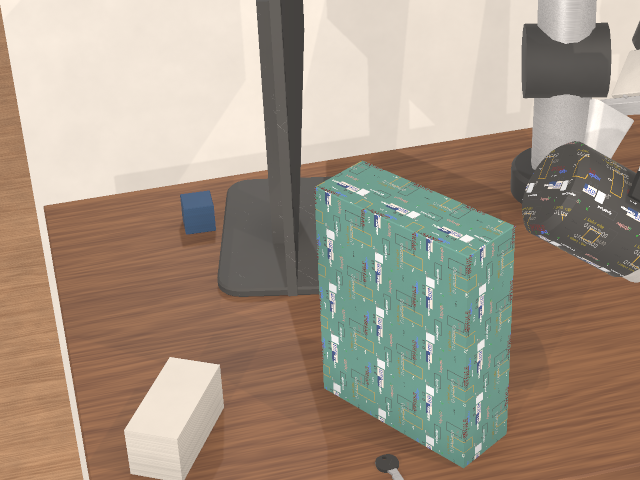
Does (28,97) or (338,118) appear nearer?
(28,97)

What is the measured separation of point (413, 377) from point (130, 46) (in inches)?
29.18

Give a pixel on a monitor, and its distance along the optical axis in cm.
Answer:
(249, 199), 153.1 cm

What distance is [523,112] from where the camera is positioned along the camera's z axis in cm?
192.8

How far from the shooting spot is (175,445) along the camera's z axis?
3.754 feet

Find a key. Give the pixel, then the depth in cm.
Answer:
(388, 465), 116.9 cm

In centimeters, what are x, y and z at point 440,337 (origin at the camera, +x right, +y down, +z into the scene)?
(9.6, 7.8, 111.5)

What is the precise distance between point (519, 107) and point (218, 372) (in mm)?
844

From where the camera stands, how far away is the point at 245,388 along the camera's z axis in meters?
1.27

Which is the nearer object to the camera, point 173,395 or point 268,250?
point 173,395

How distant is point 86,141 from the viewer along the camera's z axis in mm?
1785

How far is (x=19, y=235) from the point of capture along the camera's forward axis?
2.77 meters

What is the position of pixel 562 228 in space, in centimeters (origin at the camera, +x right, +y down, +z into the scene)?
(18.8, -0.9, 108.2)

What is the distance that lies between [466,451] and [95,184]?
0.82 m

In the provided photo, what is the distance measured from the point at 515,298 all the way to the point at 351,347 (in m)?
0.23

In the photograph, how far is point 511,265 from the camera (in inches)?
43.47

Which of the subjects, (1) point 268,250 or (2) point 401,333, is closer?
(2) point 401,333

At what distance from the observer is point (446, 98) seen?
188.5 centimetres

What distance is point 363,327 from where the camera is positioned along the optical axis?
118.2 cm
